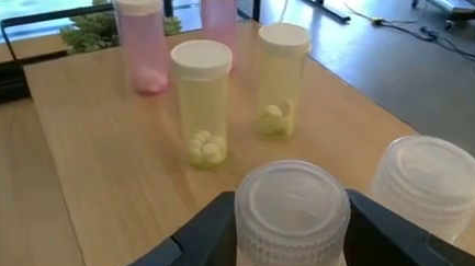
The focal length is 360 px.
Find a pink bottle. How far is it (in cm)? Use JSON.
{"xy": [137, 1], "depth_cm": 19.6}
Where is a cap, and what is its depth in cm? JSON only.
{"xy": [291, 199], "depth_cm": 9.4}
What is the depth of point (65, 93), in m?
0.23
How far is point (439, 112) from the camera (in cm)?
200.0
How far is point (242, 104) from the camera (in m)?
0.23
